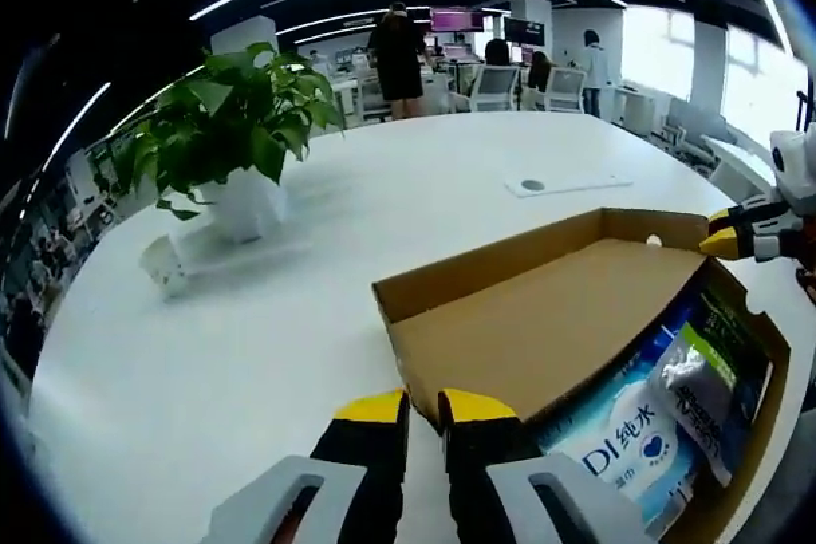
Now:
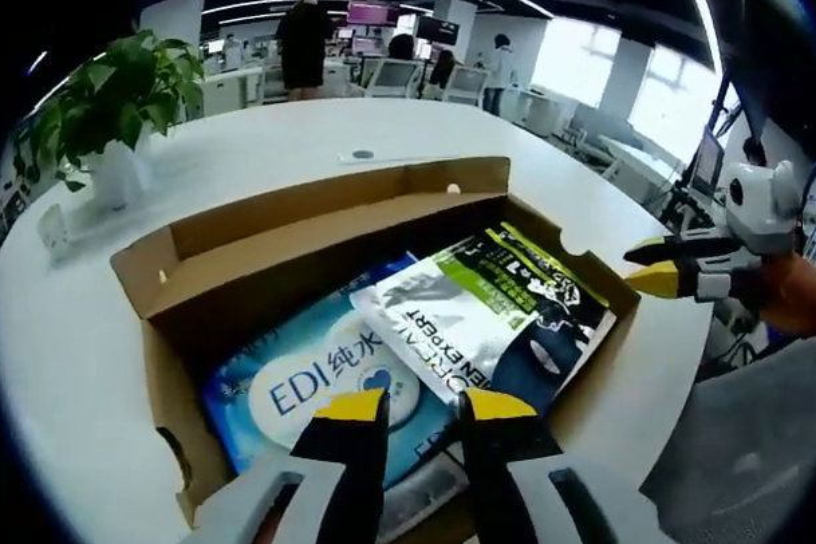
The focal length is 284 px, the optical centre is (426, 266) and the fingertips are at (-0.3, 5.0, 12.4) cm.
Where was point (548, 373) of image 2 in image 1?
[743, 422]
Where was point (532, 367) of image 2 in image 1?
[740, 419]
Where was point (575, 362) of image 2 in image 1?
[755, 409]
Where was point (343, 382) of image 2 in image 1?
[630, 452]
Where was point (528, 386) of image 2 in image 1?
[737, 434]
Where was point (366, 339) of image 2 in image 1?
[643, 412]
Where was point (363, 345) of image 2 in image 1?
[642, 417]
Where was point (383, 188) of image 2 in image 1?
[585, 235]
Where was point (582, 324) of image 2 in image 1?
[759, 378]
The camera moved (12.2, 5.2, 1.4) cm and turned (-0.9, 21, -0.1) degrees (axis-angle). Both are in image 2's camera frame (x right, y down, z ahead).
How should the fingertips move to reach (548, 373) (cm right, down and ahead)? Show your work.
In image 1: (743, 422)
Lens distortion: too large to triangulate
Depth by eye ≈ 14.3 cm
Right of the camera ≈ 6.9 cm
Down from the camera ≈ 6.1 cm
From the fingertips = (right, down, depth) − fingertips = (6.9, 6.1, 14.3) − (-0.3, 5.0, 12.4) = (7.2, 1.1, 1.9) cm
Between the fingers? no
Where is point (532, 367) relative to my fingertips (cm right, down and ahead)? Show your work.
In image 1: (740, 419)
Lens distortion: too large to triangulate
Depth by eye ≈ 14.3 cm
Right of the camera ≈ 5.9 cm
Down from the camera ≈ 5.6 cm
From the fingertips = (right, down, depth) − fingertips = (5.9, 5.6, 14.3) − (-0.3, 5.0, 12.4) = (6.2, 0.6, 1.9) cm
Between the fingers? no
